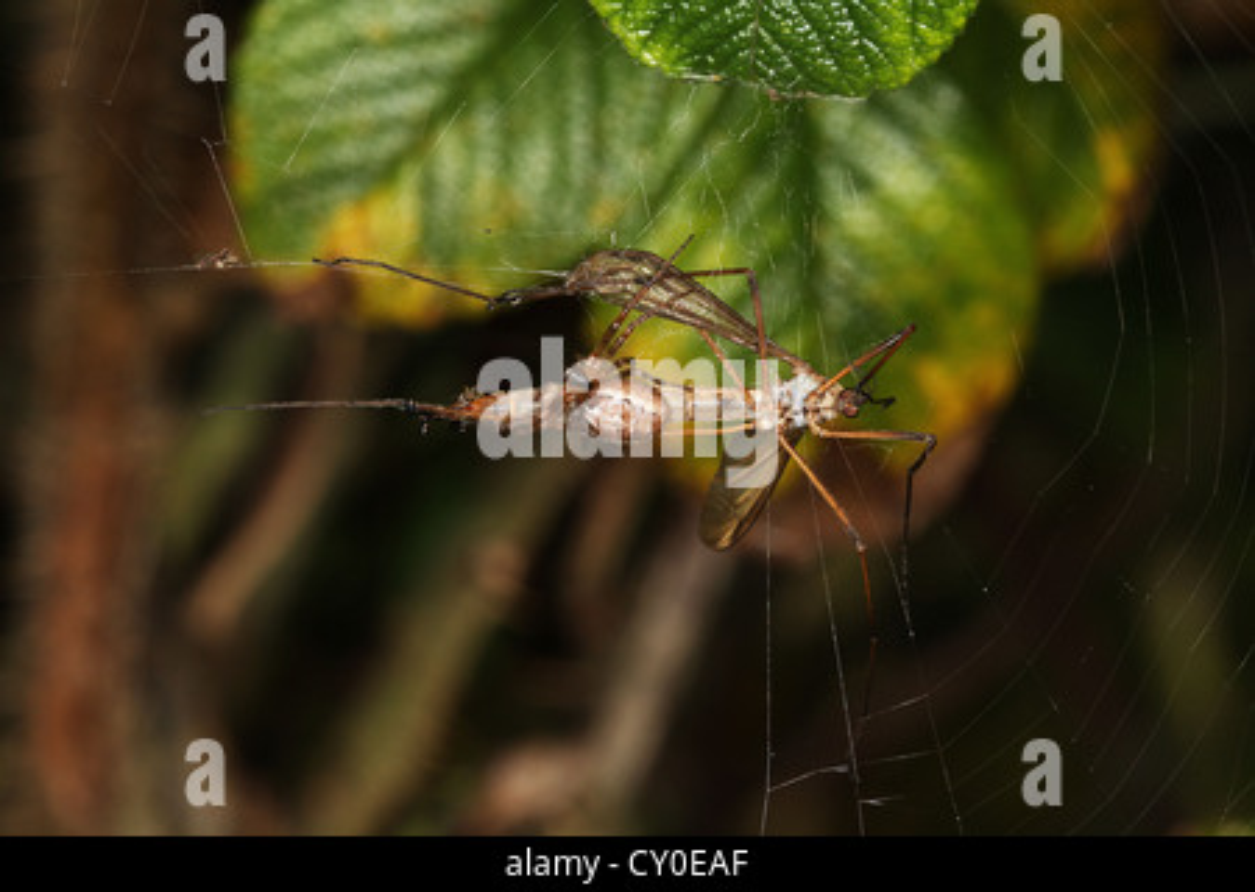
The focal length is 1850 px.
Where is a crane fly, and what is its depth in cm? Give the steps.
Location: (673, 402)
Edges: (221, 408), (935, 441)
Apparent span = sqrt((935 - 221)^2 + (441 - 408)^2) = 715 px
True span: about 4.4 cm
Distance = focal length * true span / apparent span = 1850 * 4.4 / 715 = 11.4 cm
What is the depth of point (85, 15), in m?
0.119
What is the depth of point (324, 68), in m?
0.108
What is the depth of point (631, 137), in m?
0.109
